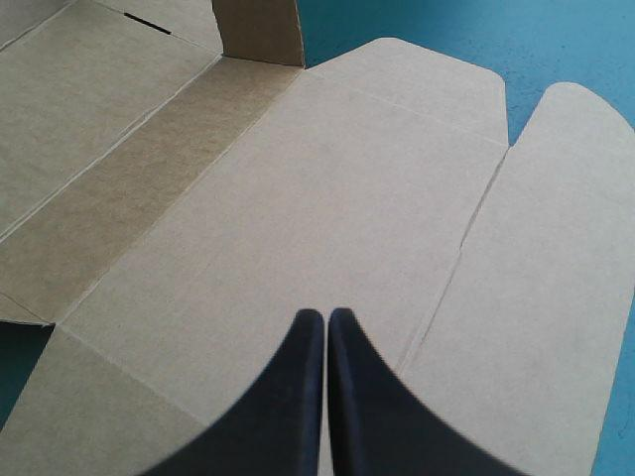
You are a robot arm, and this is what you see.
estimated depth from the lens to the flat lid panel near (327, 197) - 352 mm
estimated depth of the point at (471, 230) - 332 mm
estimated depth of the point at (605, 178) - 359 mm
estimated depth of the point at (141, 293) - 303 mm
